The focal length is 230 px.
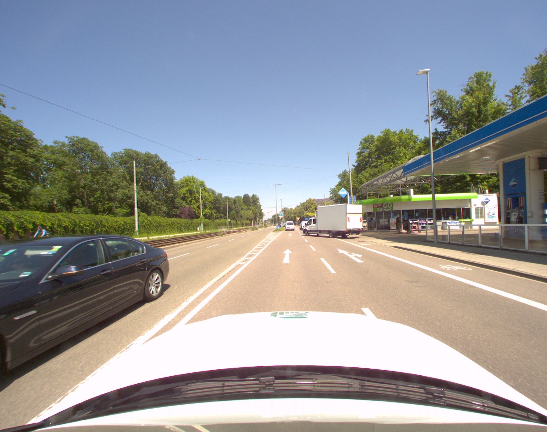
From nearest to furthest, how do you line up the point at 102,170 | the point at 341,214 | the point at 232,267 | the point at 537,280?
the point at 537,280 → the point at 232,267 → the point at 341,214 → the point at 102,170

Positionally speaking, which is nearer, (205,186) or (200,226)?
(200,226)

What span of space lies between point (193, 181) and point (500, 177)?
210 feet

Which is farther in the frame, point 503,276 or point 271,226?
point 271,226

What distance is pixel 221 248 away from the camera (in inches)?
617

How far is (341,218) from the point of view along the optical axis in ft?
73.6

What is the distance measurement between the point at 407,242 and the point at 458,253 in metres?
5.90

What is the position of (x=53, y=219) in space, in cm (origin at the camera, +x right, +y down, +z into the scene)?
(-1960, 35, 2213)

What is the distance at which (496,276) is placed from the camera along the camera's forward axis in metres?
5.89

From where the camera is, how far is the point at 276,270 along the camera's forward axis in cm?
756

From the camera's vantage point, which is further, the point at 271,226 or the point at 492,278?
the point at 271,226

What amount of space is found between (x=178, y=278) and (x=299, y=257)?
16.8 feet

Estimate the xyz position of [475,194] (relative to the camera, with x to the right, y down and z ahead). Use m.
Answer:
(21.77, -2.24, 24.19)

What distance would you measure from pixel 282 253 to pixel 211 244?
31.3 ft

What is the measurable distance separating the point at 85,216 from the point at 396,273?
1189 inches

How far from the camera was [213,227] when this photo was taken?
6748 centimetres

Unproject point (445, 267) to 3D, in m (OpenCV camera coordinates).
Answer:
(5.62, 1.66, 7.32)

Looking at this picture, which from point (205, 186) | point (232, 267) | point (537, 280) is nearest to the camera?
point (537, 280)

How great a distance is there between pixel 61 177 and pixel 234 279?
148 ft

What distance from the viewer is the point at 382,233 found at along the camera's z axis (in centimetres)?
2518

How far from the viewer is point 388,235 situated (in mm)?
21800

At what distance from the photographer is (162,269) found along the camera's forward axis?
531 cm

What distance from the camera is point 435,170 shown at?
51.9 ft
